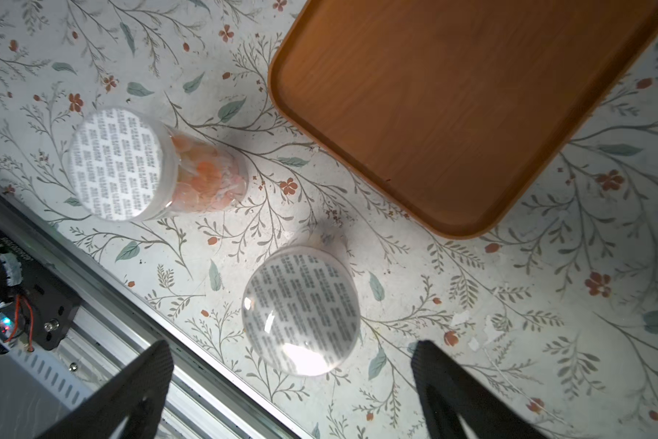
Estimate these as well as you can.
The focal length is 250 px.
Shifting the gripper to the camera's right: is that moving closer to the jar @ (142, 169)?

No

As the wrist camera sees it, which direction, left or right, brings the gripper toward contact with the jar?

Left

After a pan to centre the orange tray @ (444, 93) that stops halfway, on which side of centre does the orange tray @ (444, 93) remain, right or left?

Right

